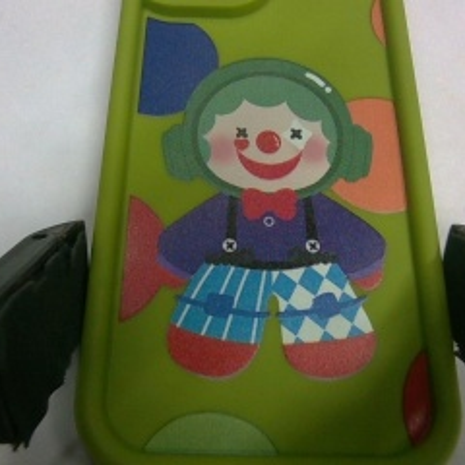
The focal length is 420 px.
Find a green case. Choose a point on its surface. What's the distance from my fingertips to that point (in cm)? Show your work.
Where the fingertips would meet: pixel (260, 260), depth ≈ 11.4 cm
Green case: pixel (268, 343), depth ≈ 8.0 cm
Ahead = object depth - fingertip depth = 8.0 - 11.4 = -3.4 cm
Right of the fingertips ≈ -0.1 cm
Down from the fingertips ≈ 1.4 cm
Distance = √(ahead² + right² + down²) = √((-3.4)² + (-0.1)² + 1.4²) = 3.7 cm
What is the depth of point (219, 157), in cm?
9.1
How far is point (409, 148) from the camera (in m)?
0.09
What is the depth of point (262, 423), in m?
0.08
